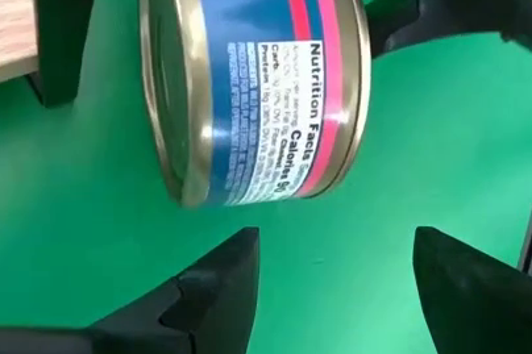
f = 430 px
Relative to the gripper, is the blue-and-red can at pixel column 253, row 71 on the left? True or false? True.
